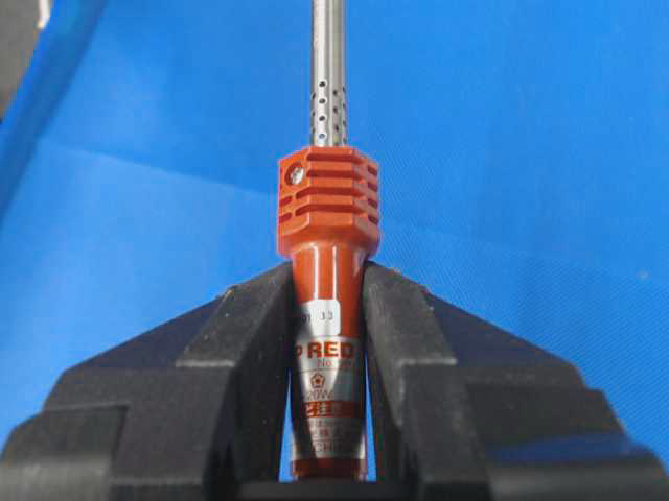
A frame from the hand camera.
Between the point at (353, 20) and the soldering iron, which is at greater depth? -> point at (353, 20)
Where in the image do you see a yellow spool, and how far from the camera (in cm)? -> no yellow spool visible
